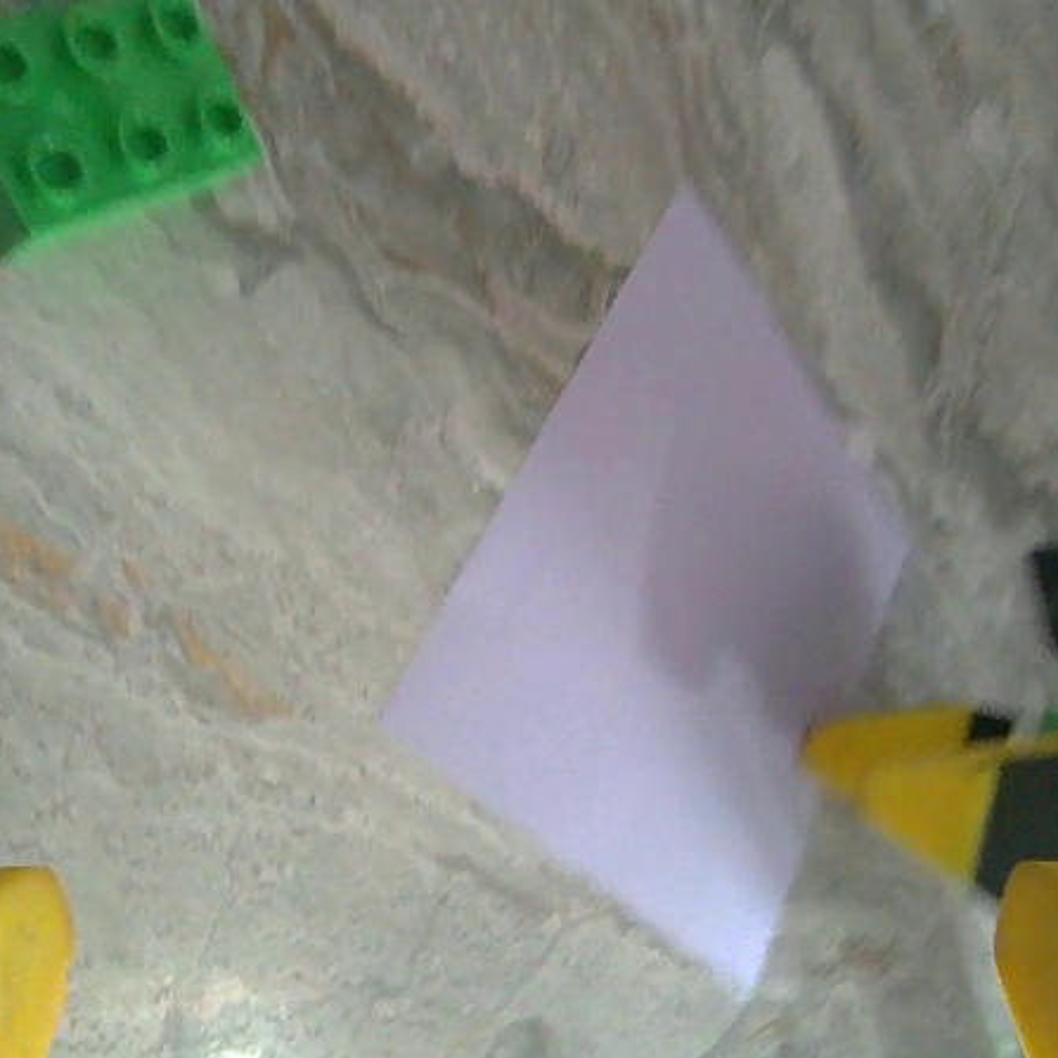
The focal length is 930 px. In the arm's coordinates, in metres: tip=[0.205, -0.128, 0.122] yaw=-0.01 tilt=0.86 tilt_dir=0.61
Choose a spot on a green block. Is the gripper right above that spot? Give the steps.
Green block: at (79, 107)
Going straight down, the gripper lands at: (118, 759)
Offset right in the image ≈ -0.014 m
Offset up in the image ≈ 0.112 m
Image right, in the arm's axes = (cos(yaw), sin(yaw)) = (cos(-0.01), sin(-0.01)) = (1.000, -0.010)
Image up, in the arm's axes = (-sin(yaw), cos(yaw)) = (0.010, 1.000)
Move = offset right * image right + offset up * image up = -0.014 * (1.000, -0.010) + 0.112 * (0.010, 1.000) = (-0.013, 0.112) m
New position = tip + move = (0.205, -0.128) + (-0.013, 0.112) = (0.192, -0.016) m
Distance to move = sqrt((-0.013)^2 + 0.112^2) = 0.113 m
Lined up (within 0.02 m)? 0.113 >= 0.02, so no
